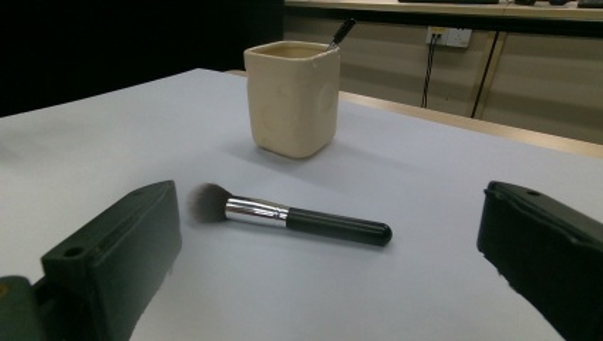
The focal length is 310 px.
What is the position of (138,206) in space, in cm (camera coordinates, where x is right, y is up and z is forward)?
(-3.8, -0.8, 7.2)

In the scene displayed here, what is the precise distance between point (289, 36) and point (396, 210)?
1.656m

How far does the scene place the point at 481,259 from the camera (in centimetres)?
22.2

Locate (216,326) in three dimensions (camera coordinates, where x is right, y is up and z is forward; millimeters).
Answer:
(-50, -92, 183)

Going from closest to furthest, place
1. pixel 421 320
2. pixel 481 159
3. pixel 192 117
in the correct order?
1. pixel 421 320
2. pixel 481 159
3. pixel 192 117

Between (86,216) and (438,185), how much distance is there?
0.324 meters

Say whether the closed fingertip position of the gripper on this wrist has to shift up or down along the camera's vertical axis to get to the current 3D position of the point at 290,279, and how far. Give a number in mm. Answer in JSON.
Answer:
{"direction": "down", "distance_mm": 66}

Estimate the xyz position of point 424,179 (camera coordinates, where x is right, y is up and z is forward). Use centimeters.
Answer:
(12.4, -0.9, 30.8)

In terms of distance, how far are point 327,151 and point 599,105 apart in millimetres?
1358

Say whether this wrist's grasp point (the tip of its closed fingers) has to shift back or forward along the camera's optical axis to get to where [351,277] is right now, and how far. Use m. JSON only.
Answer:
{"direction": "forward", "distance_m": 0.099}

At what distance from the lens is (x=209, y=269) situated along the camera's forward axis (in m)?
0.218

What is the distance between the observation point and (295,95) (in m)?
0.298

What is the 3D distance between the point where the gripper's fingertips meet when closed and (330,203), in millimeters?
168

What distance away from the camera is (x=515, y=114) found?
1.306 m

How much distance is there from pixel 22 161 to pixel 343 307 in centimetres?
38.8

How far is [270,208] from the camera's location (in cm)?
24.8

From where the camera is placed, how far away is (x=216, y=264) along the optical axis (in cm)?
22.1

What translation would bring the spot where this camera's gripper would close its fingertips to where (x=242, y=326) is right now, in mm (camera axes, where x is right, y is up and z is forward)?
(-43, -84, 71)

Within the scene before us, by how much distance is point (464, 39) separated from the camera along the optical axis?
1.259 meters

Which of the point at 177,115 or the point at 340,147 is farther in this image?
the point at 177,115

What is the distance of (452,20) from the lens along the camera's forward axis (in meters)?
0.957

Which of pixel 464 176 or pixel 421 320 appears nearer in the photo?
pixel 421 320

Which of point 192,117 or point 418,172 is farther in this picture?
point 192,117

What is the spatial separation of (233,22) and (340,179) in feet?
3.186

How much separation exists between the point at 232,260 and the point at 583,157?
0.391 meters

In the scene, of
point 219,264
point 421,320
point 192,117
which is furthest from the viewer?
point 192,117

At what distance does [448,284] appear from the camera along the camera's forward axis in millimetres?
205
